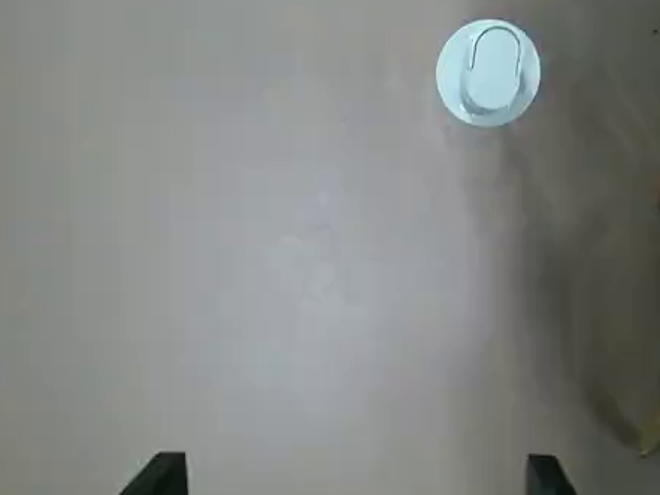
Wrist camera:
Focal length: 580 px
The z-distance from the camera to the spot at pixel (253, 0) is 0.559 meters.
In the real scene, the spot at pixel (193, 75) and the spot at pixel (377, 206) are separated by 0.217 meters, point to point.
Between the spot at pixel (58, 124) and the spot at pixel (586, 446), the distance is 0.638 meters.
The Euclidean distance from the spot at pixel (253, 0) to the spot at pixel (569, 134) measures 0.323 meters.
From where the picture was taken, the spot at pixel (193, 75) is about 0.580 meters away.
